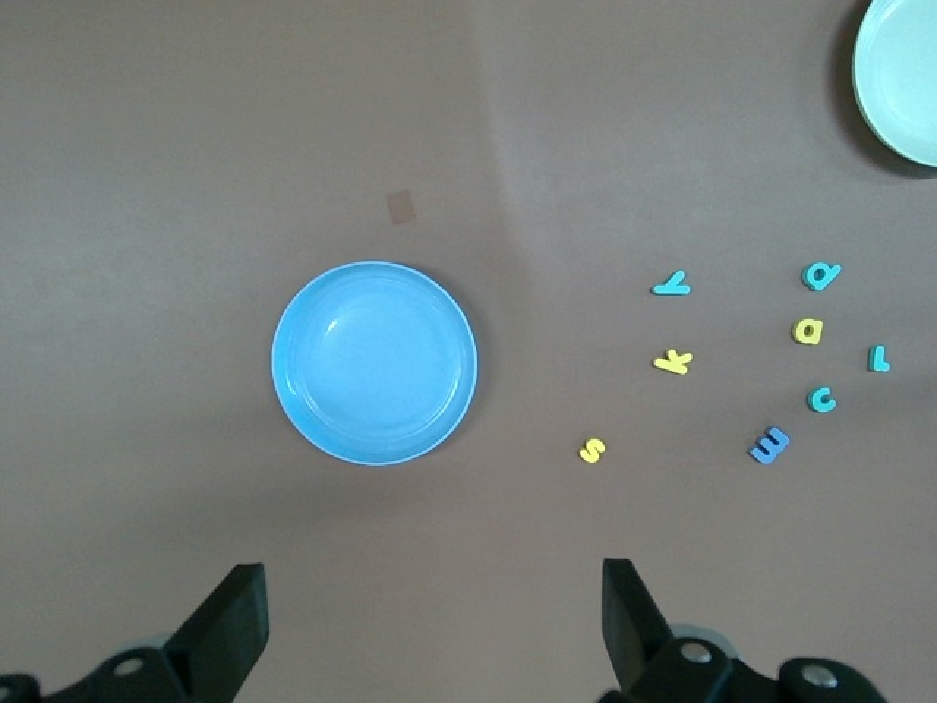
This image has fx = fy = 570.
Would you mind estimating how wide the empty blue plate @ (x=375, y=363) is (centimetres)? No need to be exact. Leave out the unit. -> 20
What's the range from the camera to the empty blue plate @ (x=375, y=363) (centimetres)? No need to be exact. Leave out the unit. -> 56
